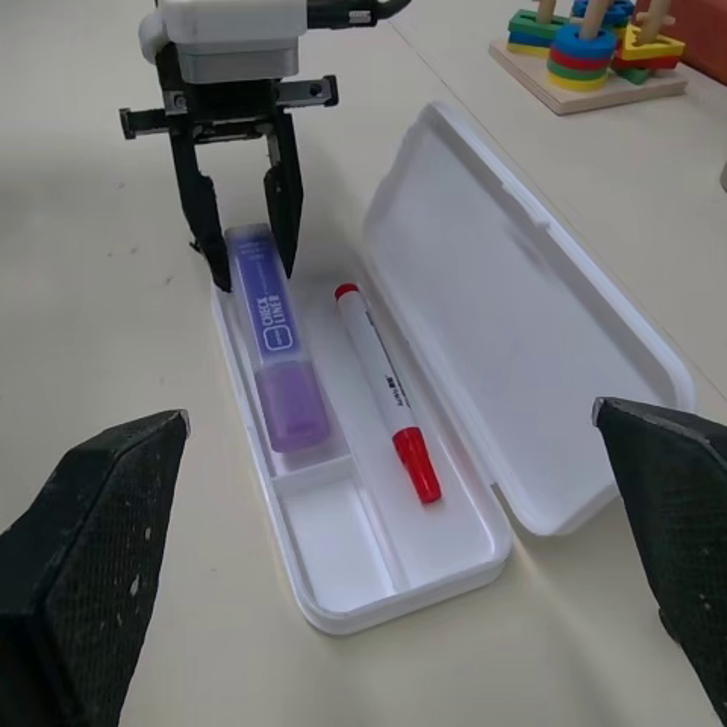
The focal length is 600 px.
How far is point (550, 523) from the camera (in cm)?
22.7
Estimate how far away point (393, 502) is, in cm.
25.7
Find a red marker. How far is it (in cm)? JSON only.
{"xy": [390, 393], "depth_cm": 28.0}
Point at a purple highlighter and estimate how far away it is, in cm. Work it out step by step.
Pixel: (294, 415)
Edge pixels: (247, 344), (297, 331)
Apparent size = √((297 − 247)² + (344 − 331)²) = 52 px
True size ≈ 2.4 cm
Depth = focal length × true size / apparent size = 600 × 2.4 / 52 = 27.7 cm
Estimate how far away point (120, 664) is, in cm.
7.3
